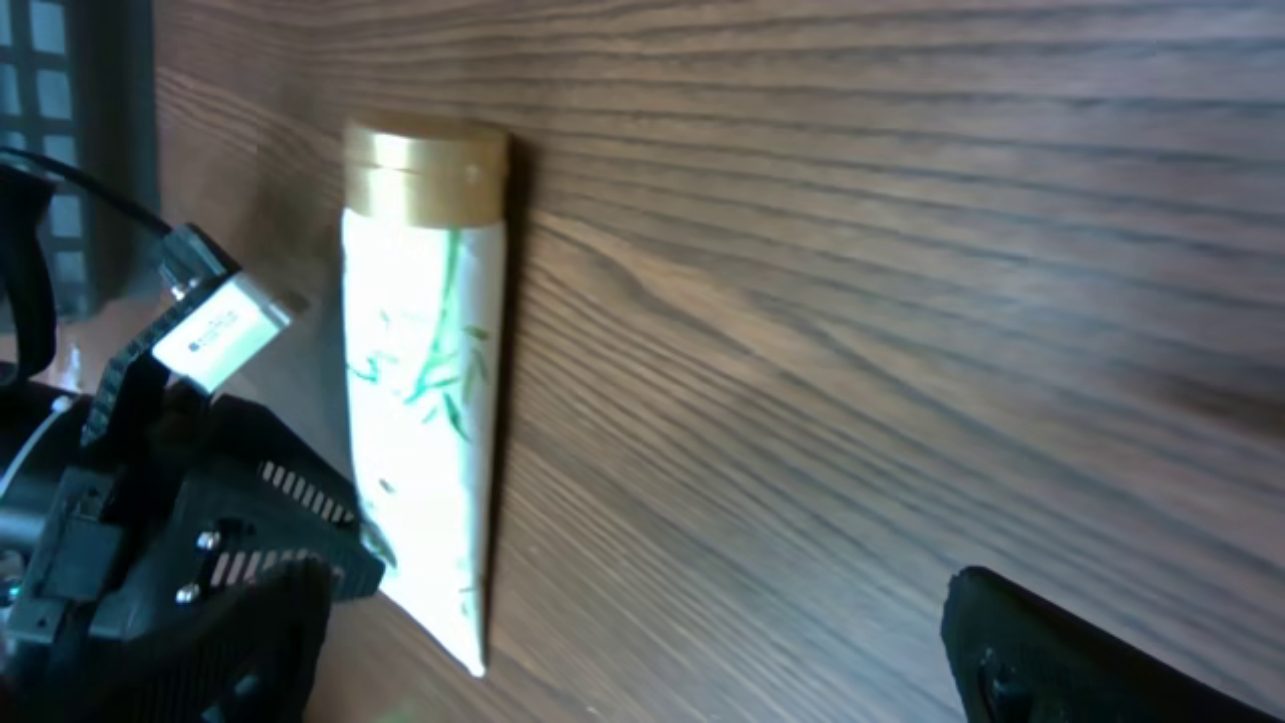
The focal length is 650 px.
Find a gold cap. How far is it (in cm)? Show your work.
Pixel: (426, 163)
Edge pixels: (345, 164), (505, 177)
Size in the image = √((505 − 345)² + (177 − 164)²) = 161 px
Physical size ≈ 4.6 cm
Depth = focal length × physical size ÷ size in the image = 650 × 4.6 ÷ 161 = 18.6 cm
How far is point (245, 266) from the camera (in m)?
0.364
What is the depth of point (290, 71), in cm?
30.0
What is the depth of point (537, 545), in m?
0.235
